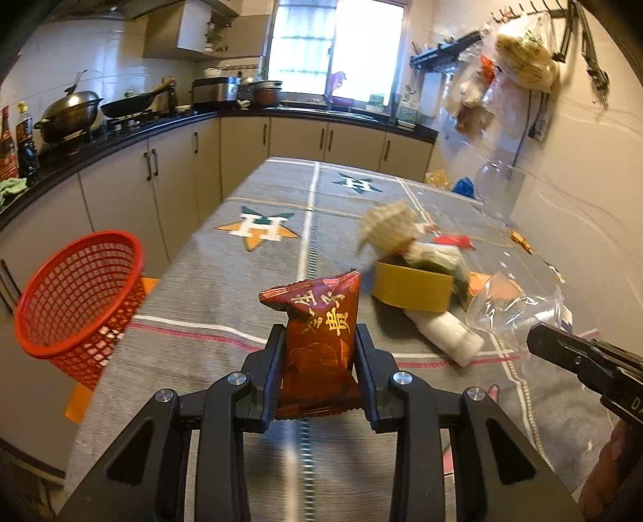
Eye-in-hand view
Taking depth into account, the surface at <190, 412> and the surface at <197, 109> are 181.3cm apart.
Taking depth into account, the surface at <453, 346> and the surface at <175, 399> are 19.2cm apart.
Taking depth into account, the surface at <359, 70> and the surface at <156, 345> are 223.8cm apart.
Of the two, the surface at <175, 399> and the surface at <359, 70>, the one nearest the camera is the surface at <175, 399>.
Checking the surface at <453, 346> against the surface at <431, 170>, the one with less depth is the surface at <453, 346>.
In this image, the depth of the surface at <190, 412> is roughly 6.3cm.
Between the surface at <197, 109> and the surface at <156, 345>, the one that lies farther from the camera is the surface at <197, 109>.
